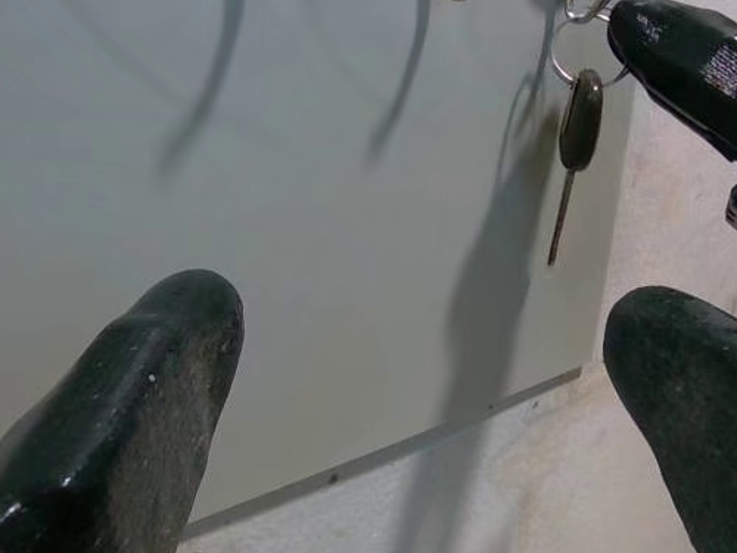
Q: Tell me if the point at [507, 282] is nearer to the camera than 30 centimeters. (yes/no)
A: Yes.
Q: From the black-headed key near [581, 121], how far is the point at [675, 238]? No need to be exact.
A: Roughly 17 centimeters.
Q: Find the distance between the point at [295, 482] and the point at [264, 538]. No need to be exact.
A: Roughly 2 centimeters.
